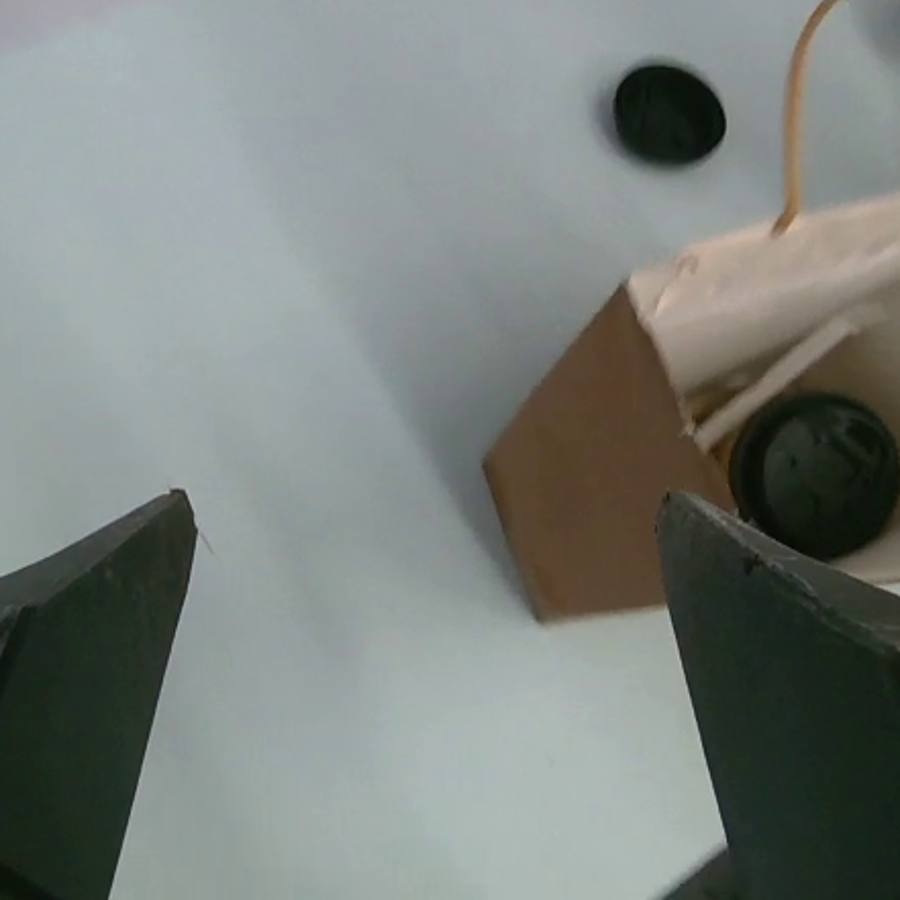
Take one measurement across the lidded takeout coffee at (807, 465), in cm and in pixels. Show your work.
Physical span: about 8.6 cm
Edges: (744, 430), (892, 512)
Apparent span = sqrt((892 - 744)^2 + (512 - 430)^2) = 169 px
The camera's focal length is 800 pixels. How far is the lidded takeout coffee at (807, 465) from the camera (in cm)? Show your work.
Depth = focal length * physical span / apparent span = 800 * 8.6 / 169 = 40.7 cm
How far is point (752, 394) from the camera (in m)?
0.445
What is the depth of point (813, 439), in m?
0.410
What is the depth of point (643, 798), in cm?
47.3
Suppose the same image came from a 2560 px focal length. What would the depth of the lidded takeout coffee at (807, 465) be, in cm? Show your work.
Depth = focal length * physical span / apparent span = 2560 * 8.6 / 169 = 130.3 cm
